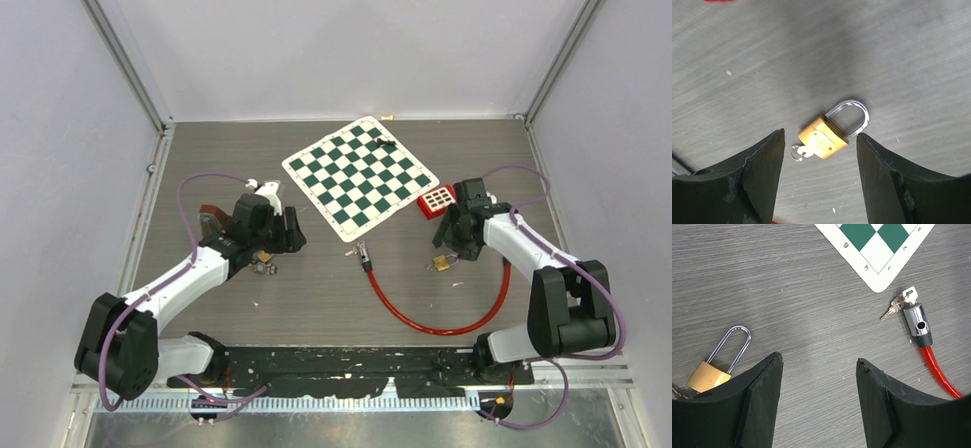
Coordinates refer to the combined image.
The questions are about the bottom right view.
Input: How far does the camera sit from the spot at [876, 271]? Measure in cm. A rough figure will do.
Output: 26 centimeters.
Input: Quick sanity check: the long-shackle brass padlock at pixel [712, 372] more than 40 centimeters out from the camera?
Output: Nope.
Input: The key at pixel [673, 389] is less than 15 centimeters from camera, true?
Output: Nope.
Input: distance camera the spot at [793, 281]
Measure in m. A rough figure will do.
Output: 0.22 meters.
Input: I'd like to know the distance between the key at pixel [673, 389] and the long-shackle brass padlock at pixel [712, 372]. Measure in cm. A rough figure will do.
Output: 4 centimeters.
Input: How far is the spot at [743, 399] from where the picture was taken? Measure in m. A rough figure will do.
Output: 0.07 meters.
